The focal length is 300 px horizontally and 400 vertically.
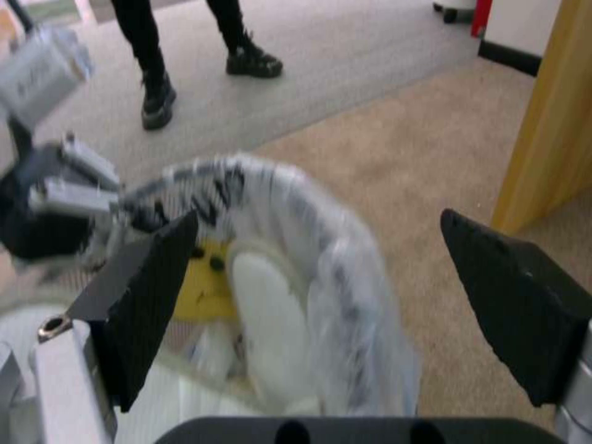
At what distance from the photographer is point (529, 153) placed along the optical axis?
49.5cm

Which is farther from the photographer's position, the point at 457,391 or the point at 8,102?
the point at 457,391

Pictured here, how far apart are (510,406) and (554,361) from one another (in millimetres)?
467

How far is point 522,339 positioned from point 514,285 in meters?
0.01

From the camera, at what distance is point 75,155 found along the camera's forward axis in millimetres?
216

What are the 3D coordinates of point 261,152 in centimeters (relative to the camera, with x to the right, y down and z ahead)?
(-10.8, -15.5, 92.0)

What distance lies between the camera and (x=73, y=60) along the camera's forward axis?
0.24 meters

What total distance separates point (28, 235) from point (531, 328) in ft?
0.82

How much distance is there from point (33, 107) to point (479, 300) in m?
0.31

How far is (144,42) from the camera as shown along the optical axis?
1.14 metres

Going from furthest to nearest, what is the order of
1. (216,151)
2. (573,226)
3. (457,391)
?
(216,151) > (573,226) > (457,391)

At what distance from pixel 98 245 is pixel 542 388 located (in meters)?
0.25

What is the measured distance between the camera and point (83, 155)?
22.3cm

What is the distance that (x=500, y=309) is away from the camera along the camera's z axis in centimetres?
8.8

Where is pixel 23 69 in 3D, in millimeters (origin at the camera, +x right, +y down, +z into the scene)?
(-205, -84, 222)

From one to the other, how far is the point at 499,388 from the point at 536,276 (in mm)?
473

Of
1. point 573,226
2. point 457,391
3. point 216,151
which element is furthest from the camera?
point 216,151

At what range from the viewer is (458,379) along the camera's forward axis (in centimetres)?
45.8

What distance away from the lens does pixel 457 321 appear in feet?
1.69

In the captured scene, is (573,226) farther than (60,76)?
Yes

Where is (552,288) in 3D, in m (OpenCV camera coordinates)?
(0.064, 0.013, 0.074)

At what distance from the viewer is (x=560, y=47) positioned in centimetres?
41.9
